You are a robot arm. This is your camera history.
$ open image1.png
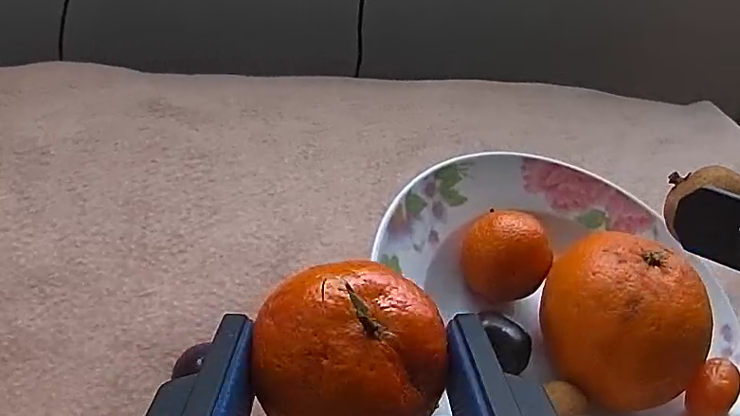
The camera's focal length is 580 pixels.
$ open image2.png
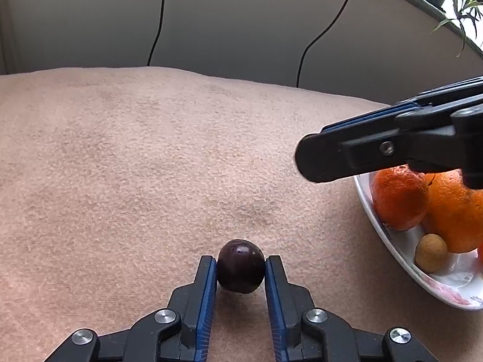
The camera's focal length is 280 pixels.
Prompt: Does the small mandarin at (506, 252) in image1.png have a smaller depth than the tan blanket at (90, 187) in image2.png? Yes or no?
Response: no

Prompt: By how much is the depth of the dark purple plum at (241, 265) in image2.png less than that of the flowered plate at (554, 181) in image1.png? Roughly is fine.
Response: 6 in

